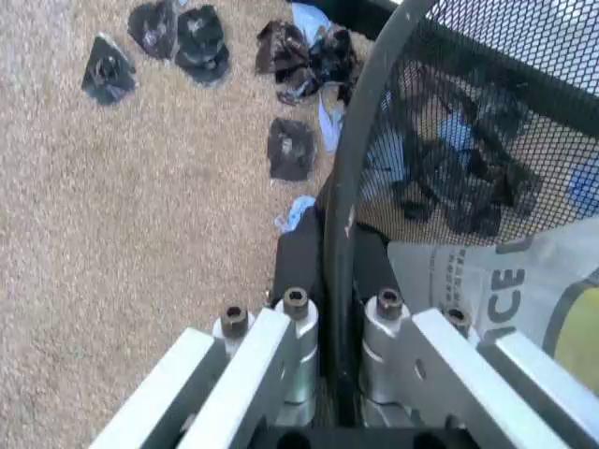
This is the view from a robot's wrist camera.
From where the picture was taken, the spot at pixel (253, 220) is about 0.36 metres away.
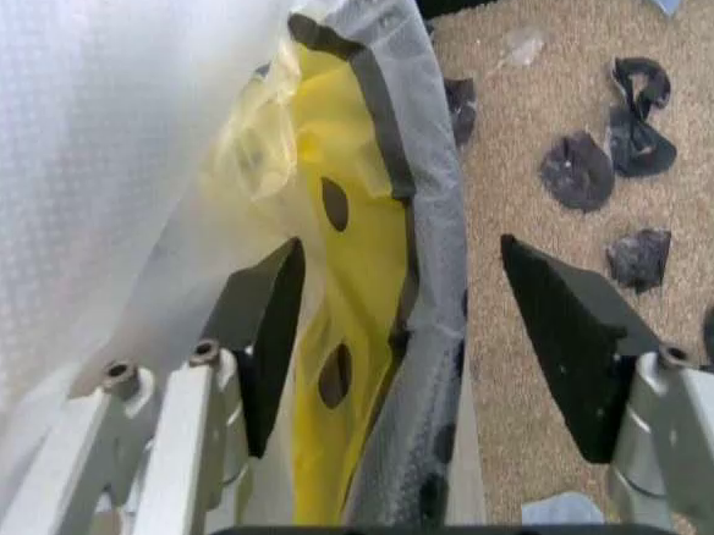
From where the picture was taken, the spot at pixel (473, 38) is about 0.42 metres away.
